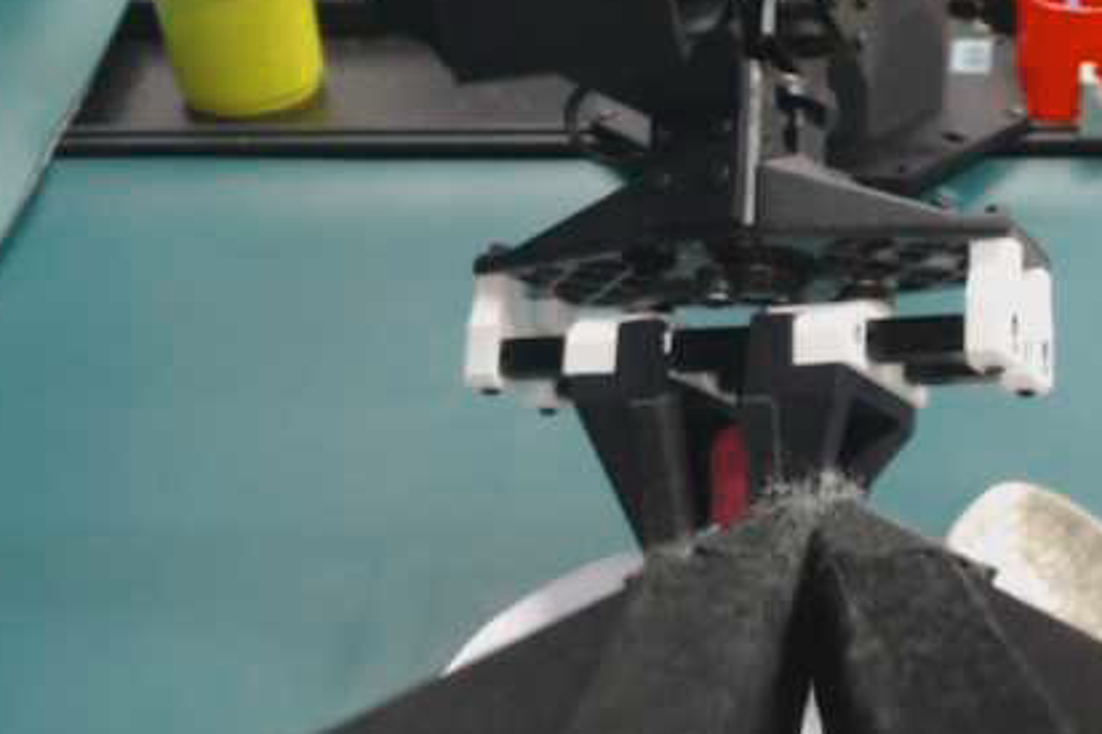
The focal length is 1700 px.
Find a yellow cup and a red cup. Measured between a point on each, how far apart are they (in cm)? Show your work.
Yellow cup: at (225, 4), depth ~ 80.5 cm
Red cup: at (1079, 25), depth ~ 83.2 cm
Gap in the image plane ~ 41.0 cm
Depth gap = 83.2 - 80.5 = 2.7 cm
Total distance = sqrt(gap in the image plane**2 + depth gap**2) = sqrt(41.0**2 + 2.7**2) = 41.1 cm
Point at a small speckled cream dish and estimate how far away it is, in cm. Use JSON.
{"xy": [1052, 551], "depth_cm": 54.4}
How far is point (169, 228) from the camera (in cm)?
74.4
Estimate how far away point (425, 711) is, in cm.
6.8
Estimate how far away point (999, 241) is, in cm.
35.7
